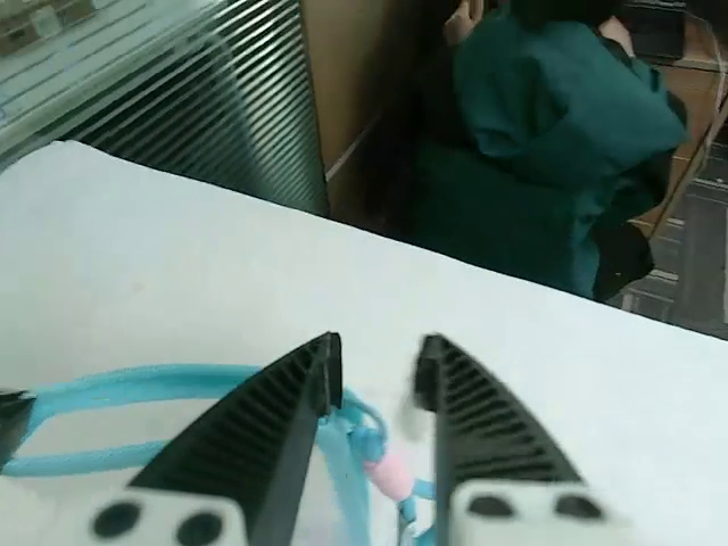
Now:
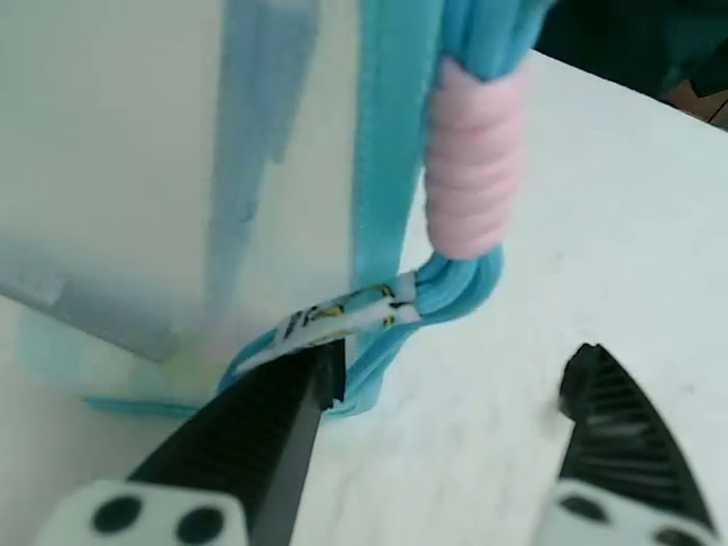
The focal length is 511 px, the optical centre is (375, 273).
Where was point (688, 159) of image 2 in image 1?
[567, 328]
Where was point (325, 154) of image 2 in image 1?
hidden
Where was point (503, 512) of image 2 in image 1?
out of view
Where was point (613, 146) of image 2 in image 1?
[513, 327]
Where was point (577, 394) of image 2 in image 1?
on the gripper
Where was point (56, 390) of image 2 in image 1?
out of view
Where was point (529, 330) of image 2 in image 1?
hidden
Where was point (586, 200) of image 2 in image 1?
[498, 373]
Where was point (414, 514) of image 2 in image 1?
out of view
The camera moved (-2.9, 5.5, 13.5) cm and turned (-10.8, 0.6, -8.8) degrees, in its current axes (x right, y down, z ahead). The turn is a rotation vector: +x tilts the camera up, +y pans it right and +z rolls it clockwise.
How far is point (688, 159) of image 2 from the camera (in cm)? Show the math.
Same point in image 1: (567, 328)
Lens distortion: small
Without the rotation = (567, 328) rotated by (10.8, -0.6, 8.8) degrees = (556, 260)
Parallax in x = 556 - 688 = -132 px
Pixels from centre = 556 - 375 = 181 px
Depth = (focal length × move right - pixels from centre × move ahead) / parallax = (511 × (-2.9) - 181 × 13.5) / (-132) = (-1481.9 - 2443.5) / (-132) = -3925.4 / (-132) = 29.7 cm
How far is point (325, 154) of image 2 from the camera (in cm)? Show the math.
Same point in image 1: hidden, so can't triangulate
Depth ≈ 28.2 cm
